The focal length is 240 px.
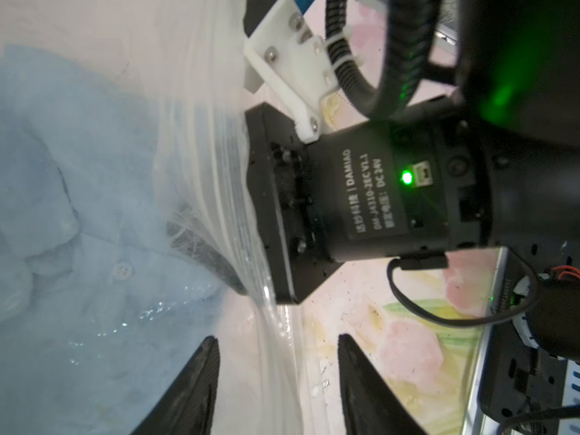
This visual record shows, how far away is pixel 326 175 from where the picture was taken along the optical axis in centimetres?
9.7

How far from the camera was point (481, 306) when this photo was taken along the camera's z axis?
0.246 m

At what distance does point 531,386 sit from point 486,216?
254 mm

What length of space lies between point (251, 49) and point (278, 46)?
0.012 metres

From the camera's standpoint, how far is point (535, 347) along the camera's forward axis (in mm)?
234

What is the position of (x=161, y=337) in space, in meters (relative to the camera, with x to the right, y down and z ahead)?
(-0.100, 0.087, 0.186)

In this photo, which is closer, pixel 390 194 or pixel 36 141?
pixel 390 194

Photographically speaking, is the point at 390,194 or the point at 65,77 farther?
the point at 65,77

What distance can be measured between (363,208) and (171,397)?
0.263 ft

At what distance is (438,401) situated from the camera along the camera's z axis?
0.226 m

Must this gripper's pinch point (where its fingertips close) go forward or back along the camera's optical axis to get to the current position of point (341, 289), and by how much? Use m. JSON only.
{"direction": "forward", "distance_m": 0.124}

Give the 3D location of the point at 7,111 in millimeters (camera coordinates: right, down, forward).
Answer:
(-226, -79, 183)

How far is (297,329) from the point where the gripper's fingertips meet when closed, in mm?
119

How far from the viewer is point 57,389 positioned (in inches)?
6.64

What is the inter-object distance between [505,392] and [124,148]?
1.268ft

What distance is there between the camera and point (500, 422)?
0.745 ft

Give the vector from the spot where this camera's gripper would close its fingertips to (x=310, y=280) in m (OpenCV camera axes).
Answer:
(0.012, -0.026, -0.002)

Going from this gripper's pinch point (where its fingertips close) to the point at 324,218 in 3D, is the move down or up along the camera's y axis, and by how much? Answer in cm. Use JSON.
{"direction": "up", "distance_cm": 4.8}

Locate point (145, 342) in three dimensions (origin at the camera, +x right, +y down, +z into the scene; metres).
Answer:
(-0.111, 0.089, 0.183)

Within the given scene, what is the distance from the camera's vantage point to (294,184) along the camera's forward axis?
0.310 feet

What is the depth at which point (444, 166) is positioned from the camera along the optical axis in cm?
8.0

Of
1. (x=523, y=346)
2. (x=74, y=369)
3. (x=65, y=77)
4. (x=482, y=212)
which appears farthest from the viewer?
(x=523, y=346)

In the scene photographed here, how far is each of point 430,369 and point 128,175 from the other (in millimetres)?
307

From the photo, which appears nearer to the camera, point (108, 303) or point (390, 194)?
point (390, 194)

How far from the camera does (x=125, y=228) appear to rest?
0.621 ft

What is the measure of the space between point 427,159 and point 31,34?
0.315 metres

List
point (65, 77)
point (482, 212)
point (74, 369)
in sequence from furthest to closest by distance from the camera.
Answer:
1. point (65, 77)
2. point (74, 369)
3. point (482, 212)
